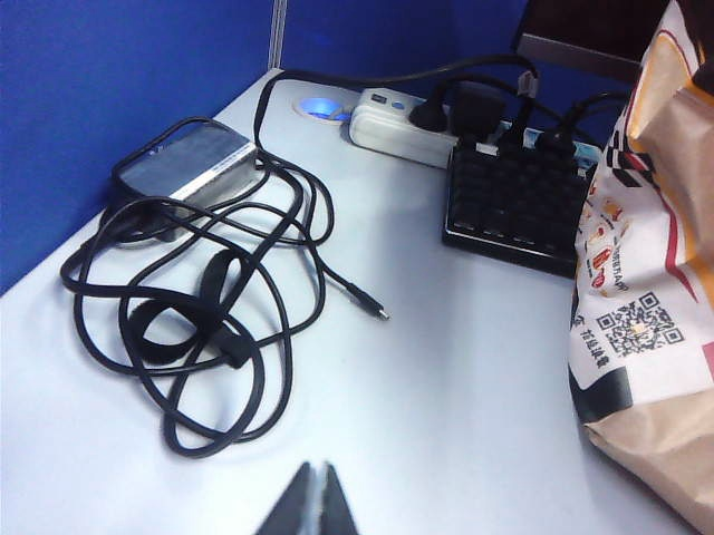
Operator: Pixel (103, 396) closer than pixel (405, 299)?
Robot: Yes.
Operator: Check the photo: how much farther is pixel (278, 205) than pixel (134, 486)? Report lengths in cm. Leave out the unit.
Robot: 18.1
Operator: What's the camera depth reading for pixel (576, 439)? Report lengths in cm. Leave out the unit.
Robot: 27.4
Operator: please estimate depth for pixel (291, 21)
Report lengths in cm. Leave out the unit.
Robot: 58.3
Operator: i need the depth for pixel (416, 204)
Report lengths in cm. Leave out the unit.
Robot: 43.5
